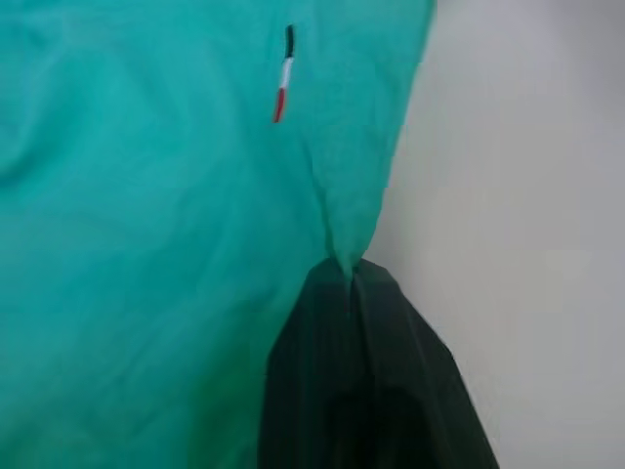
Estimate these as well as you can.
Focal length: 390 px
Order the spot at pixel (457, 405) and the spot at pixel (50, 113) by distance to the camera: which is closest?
spot at pixel (457, 405)

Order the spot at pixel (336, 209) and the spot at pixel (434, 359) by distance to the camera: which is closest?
spot at pixel (434, 359)

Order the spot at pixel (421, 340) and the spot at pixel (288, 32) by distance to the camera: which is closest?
spot at pixel (421, 340)

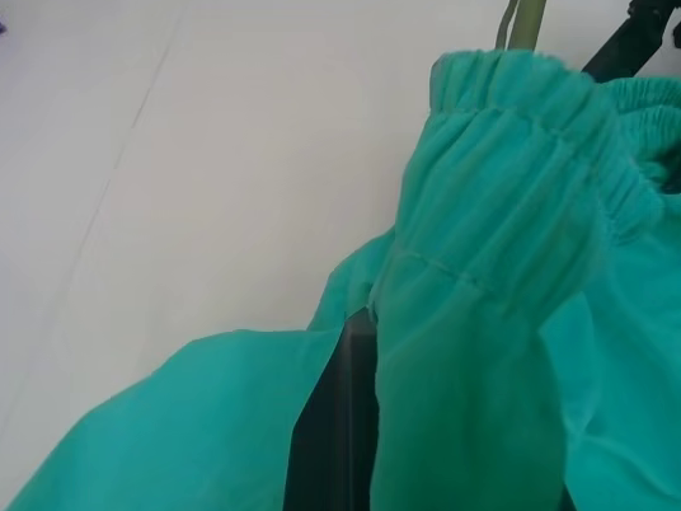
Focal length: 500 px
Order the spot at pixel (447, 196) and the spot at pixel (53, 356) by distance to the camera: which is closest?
spot at pixel (447, 196)

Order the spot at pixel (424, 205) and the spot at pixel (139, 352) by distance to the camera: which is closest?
spot at pixel (424, 205)

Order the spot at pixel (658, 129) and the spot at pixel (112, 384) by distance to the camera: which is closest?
spot at pixel (658, 129)

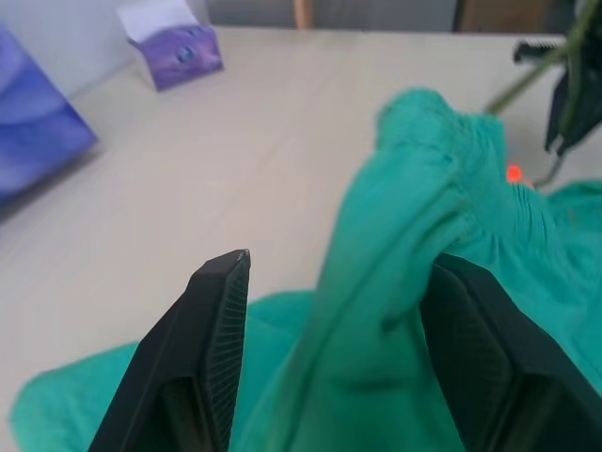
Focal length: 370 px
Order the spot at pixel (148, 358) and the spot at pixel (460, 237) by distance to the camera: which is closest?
spot at pixel (148, 358)

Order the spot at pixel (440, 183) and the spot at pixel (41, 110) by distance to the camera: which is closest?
spot at pixel (440, 183)

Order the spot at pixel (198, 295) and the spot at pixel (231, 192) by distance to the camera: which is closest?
spot at pixel (198, 295)

